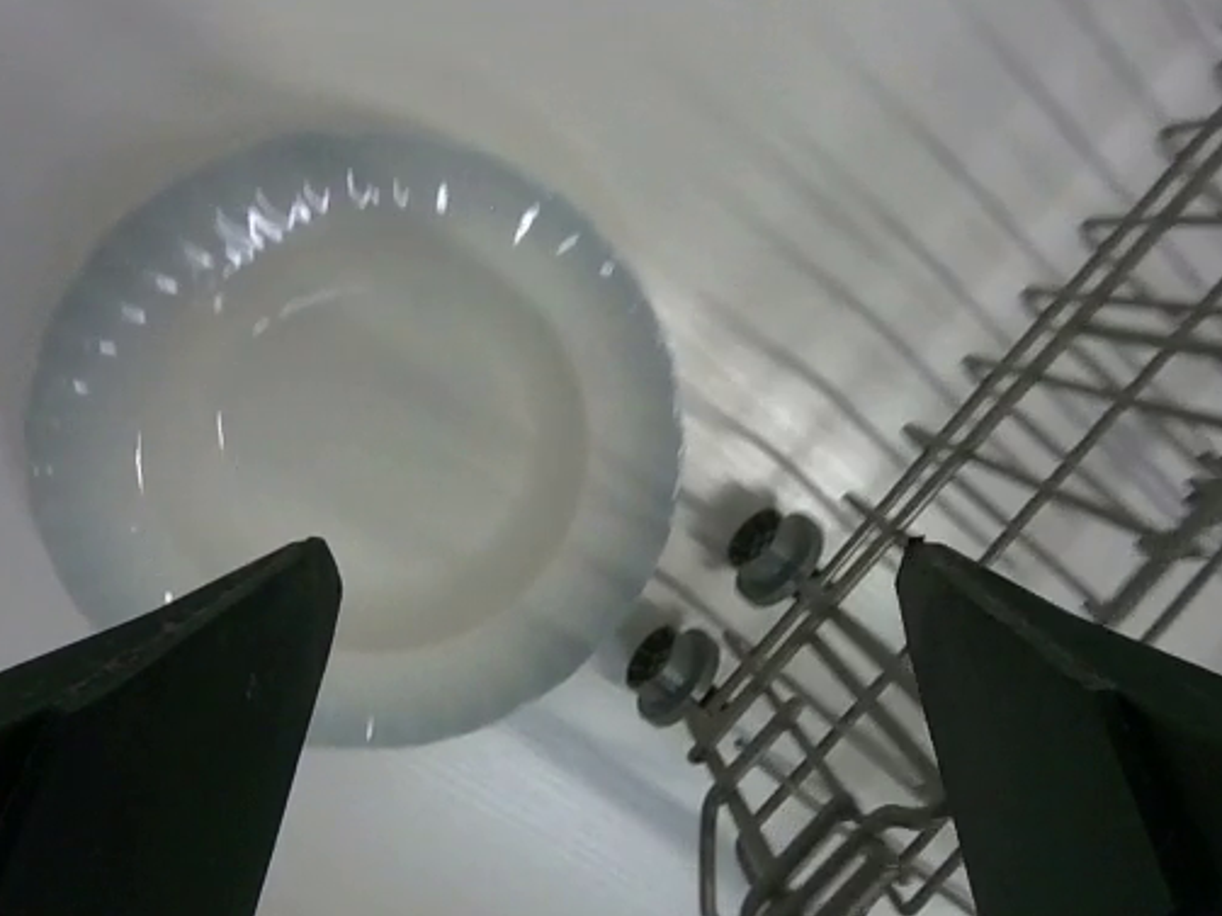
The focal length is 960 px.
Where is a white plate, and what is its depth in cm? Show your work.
Pixel: (368, 343)
Opposite edges: (79, 279), (648, 576)
Size in pixels = √((648 − 79)² + (576 − 279)²) = 642 px
Real size ≈ 19.5 cm
Depth = focal length × real size ÷ size in pixels = 960 × 19.5 ÷ 642 = 29.2 cm
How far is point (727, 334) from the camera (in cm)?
32.2
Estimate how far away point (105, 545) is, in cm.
28.8
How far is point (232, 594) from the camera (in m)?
0.116
